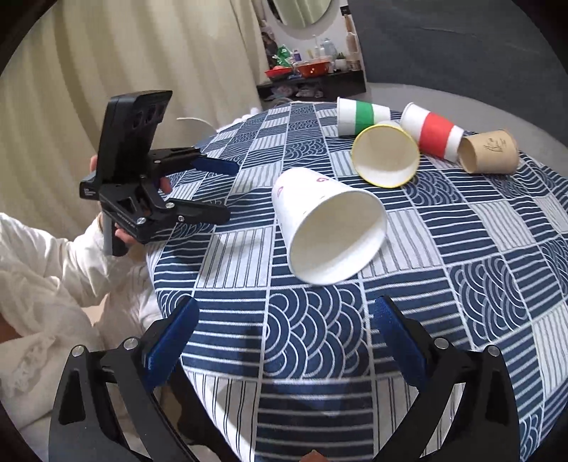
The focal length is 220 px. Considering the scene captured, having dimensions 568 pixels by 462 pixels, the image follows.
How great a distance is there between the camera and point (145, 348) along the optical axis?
0.064 metres

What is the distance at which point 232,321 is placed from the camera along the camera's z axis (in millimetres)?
158

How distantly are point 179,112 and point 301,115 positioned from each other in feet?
3.006

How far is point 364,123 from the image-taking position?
30.2 centimetres

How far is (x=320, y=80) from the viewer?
2.621 ft

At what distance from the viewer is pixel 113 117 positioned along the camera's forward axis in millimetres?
104

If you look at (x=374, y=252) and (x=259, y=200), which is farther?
(x=259, y=200)

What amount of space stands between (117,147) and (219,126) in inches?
50.43

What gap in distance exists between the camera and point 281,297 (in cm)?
16.4

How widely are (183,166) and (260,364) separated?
0.220m

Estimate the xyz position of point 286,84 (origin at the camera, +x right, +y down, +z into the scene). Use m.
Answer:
(0.019, -0.878, 1.038)

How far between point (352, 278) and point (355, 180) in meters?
0.136

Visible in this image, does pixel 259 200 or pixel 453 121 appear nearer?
pixel 259 200

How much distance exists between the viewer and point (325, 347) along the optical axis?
5.01 inches

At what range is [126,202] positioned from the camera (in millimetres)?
144

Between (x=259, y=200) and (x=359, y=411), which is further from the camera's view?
(x=259, y=200)

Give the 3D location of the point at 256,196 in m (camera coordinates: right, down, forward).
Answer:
(-0.033, -0.050, 0.272)
